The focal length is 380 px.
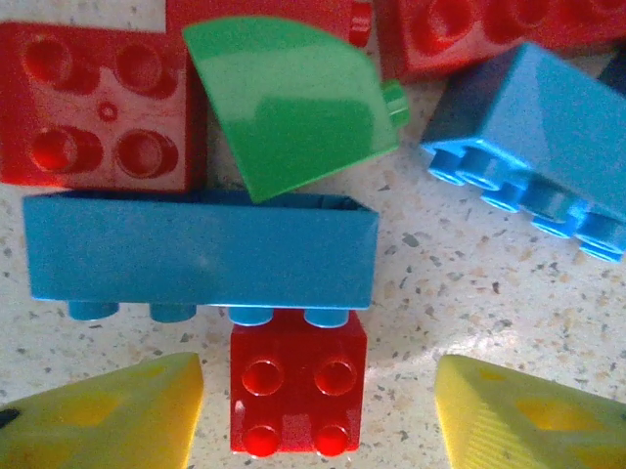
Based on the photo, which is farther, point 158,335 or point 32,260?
point 158,335

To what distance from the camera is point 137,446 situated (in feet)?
0.205

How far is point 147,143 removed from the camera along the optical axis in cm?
7.5

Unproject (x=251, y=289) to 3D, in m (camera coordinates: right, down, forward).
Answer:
(-0.011, 0.010, 0.071)

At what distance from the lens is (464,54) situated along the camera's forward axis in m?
0.078

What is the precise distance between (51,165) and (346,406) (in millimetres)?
81

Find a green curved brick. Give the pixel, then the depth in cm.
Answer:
(289, 98), 6.5 cm

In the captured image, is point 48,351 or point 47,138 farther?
point 48,351

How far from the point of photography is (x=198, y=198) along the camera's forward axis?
0.079m

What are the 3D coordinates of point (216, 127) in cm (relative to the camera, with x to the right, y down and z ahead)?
(-2.4, -2.7, 9.5)

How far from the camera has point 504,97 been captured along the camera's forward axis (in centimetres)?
6.8

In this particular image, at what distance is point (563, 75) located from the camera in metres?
0.068

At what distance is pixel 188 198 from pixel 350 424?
6.3cm

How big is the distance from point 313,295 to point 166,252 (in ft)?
0.091

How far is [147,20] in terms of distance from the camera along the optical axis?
9.0 cm

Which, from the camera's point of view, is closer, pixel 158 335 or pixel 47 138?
pixel 47 138

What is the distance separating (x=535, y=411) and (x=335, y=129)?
64 millimetres

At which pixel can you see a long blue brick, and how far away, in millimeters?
[201, 249], 69 millimeters

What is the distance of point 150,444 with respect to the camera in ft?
0.220

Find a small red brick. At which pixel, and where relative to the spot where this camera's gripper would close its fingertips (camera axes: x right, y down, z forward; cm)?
(298,386), offset (-0.4, 0.0, -0.7)
